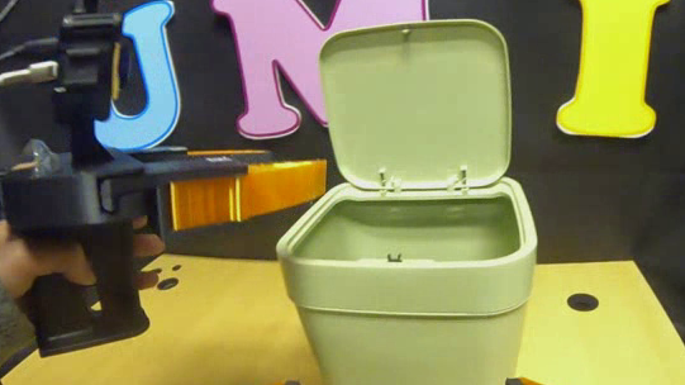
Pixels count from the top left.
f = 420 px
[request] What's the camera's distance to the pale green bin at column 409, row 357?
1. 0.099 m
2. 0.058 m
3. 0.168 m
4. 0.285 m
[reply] 4. 0.285 m
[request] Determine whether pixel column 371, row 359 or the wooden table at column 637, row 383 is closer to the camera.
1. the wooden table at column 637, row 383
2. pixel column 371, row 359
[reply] 2. pixel column 371, row 359
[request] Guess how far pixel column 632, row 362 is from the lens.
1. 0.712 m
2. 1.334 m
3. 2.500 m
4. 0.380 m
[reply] 4. 0.380 m
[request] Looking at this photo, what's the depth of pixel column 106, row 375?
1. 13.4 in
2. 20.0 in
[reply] 2. 20.0 in
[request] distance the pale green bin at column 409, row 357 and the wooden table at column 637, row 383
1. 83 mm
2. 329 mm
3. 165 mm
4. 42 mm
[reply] 2. 329 mm
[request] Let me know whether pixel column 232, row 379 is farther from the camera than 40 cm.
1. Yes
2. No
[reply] 1. Yes
